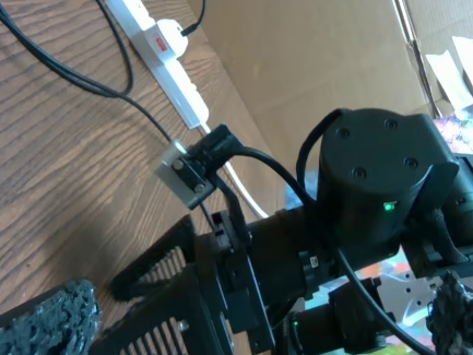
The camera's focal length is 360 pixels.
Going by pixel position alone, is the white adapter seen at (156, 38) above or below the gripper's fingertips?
Above.
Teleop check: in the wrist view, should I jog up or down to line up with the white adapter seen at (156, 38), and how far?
Up: 0.025 meters.
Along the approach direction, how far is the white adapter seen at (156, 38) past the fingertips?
Approx. 0.408 meters.
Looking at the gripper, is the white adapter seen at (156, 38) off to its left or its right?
Left.
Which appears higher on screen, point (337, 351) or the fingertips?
The fingertips.
